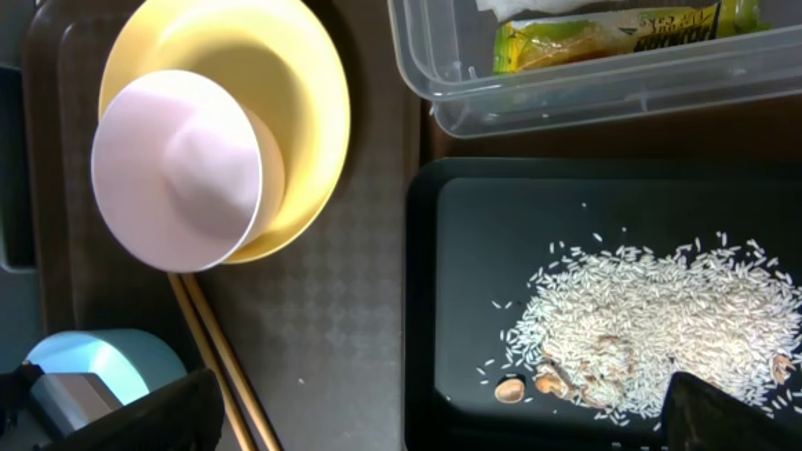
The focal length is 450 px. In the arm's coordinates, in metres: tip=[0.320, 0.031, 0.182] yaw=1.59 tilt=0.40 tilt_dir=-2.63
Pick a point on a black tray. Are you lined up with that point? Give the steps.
Black tray: at (494, 207)
Spot straight below the gripper: (498, 280)
Gap right in the image: about -0.003 m
Gap up in the image: about 0.045 m
Image right, in the arm's axes = (cos(yaw), sin(yaw)) = (cos(1.59), sin(1.59)) = (-0.019, 1.000)
Image up, in the arm's axes = (-sin(yaw), cos(yaw)) = (-1.000, -0.019)
Move = gap right * image right + gap up * image up = -0.003 * (-0.019, 1.000) + 0.045 * (-1.000, -0.019) = (-0.045, -0.004) m
Target = tip + move = (0.320, 0.031) + (-0.045, -0.004) = (0.275, 0.027) m
Length of the move = sqrt((-0.045)^2 + (-0.004)^2) = 0.045 m
Lined up (within 0.02 m)? 0.045 >= 0.02, so no
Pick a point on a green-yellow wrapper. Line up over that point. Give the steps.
Green-yellow wrapper: at (558, 40)
Spot straight below the gripper: (498, 280)
Gap right in the image: about 0.032 m
Gap up in the image: about 0.133 m
Image right, in the arm's axes = (cos(yaw), sin(yaw)) = (cos(1.59), sin(1.59)) = (-0.019, 1.000)
Image up, in the arm's axes = (-sin(yaw), cos(yaw)) = (-1.000, -0.019)
Move = gap right * image right + gap up * image up = 0.032 * (-0.019, 1.000) + 0.133 * (-1.000, -0.019) = (-0.134, 0.029) m
Target = tip + move = (0.320, 0.031) + (-0.134, 0.029) = (0.186, 0.060) m
Length of the move = sqrt((-0.134)^2 + 0.029^2) = 0.137 m
Lined up before the move (within 0.02 m)? 0.137 >= 0.02, so no
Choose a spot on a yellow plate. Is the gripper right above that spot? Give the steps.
Yellow plate: at (255, 43)
Spot straight below the gripper: (498, 280)
Gap right in the image: about -0.162 m
Gap up in the image: about 0.152 m
Image right, in the arm's axes = (cos(yaw), sin(yaw)) = (cos(1.59), sin(1.59)) = (-0.019, 1.000)
Image up, in the arm's axes = (-sin(yaw), cos(yaw)) = (-1.000, -0.019)
Move = gap right * image right + gap up * image up = -0.162 * (-0.019, 1.000) + 0.152 * (-1.000, -0.019) = (-0.149, -0.165) m
Target = tip + move = (0.320, 0.031) + (-0.149, -0.165) = (0.171, -0.134) m
Length of the move = sqrt((-0.149)^2 + (-0.165)^2) = 0.222 m
Lined up (within 0.02 m)? 0.222 >= 0.02, so no
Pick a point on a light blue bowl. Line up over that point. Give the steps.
Light blue bowl: at (127, 356)
Spot straight below the gripper: (498, 280)
Gap right in the image: about -0.237 m
Gap up in the image: about -0.053 m
Image right, in the arm's axes = (cos(yaw), sin(yaw)) = (cos(1.59), sin(1.59)) = (-0.019, 1.000)
Image up, in the arm's axes = (-sin(yaw), cos(yaw)) = (-1.000, -0.019)
Move = gap right * image right + gap up * image up = -0.237 * (-0.019, 1.000) + (-0.053) * (-1.000, -0.019) = (0.058, -0.236) m
Target = tip + move = (0.320, 0.031) + (0.058, -0.236) = (0.378, -0.205) m
Length of the move = sqrt(0.058^2 + (-0.236)^2) = 0.243 m
Lined up before the move (within 0.02 m)? 0.243 >= 0.02, so no
